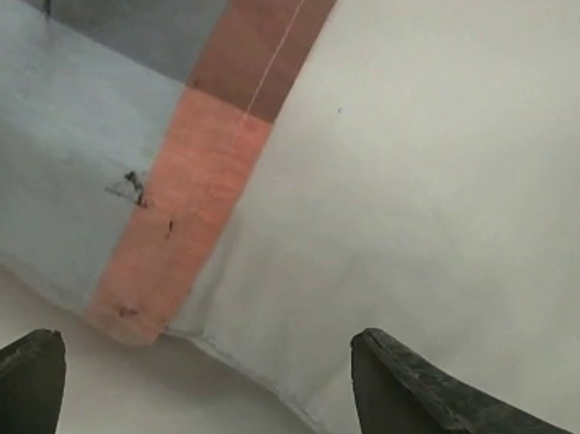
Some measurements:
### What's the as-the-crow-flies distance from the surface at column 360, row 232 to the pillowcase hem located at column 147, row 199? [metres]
roughly 0.069 m

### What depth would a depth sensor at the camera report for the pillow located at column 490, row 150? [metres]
roughly 0.210 m

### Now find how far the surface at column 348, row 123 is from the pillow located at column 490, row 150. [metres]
roughly 0.046 m

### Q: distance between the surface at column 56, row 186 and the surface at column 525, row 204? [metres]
roughly 0.152 m

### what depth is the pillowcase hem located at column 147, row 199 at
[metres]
roughly 0.209 m

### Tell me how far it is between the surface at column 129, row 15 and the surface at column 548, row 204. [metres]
roughly 0.144 m

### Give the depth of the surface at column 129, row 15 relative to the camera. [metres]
roughly 0.205 m

